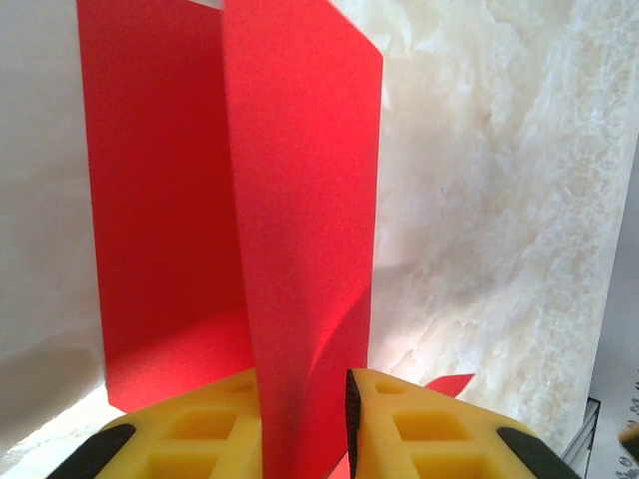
What distance separates the surface at x=40, y=62 from the camera?
0.077 m

What's the depth to the surface at x=295, y=249?
0.126 m

I need the actual distance from the surface at x=542, y=106 to the surface at x=625, y=367, not the on-screen one.
0.494 m

Would you say the surface at x=401, y=308 is behind the surface at x=571, y=459, depth-wise, from the camera's view?
Nope

Give the depth of the surface at x=625, y=367 relative to the camera.
0.547 m

